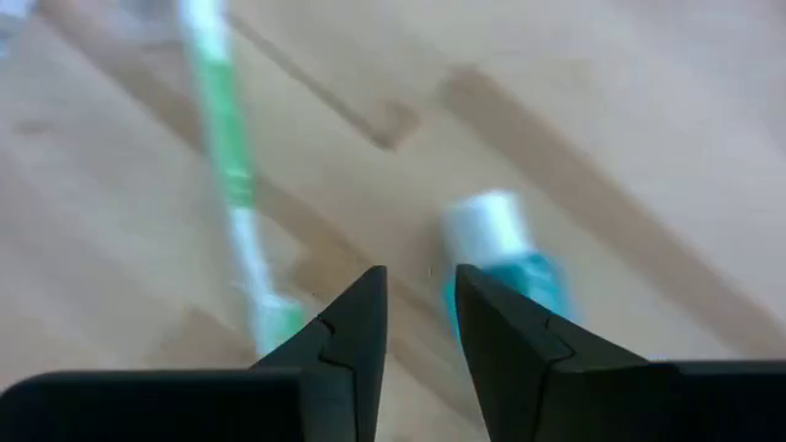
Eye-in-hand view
(1) Q: lateral offset of the green toothbrush from the end effector's fingertips. [cm] Just the number. Count right as positive.
Solution: -5.2
(2) Should the hand be moved left or right to match up with the small blue bottle?
Solution: right
(3) If the hand keeps moving straight where it points, how far until the fingertips are level with the small blue bottle in cm? Just the number.
Solution: 2.8
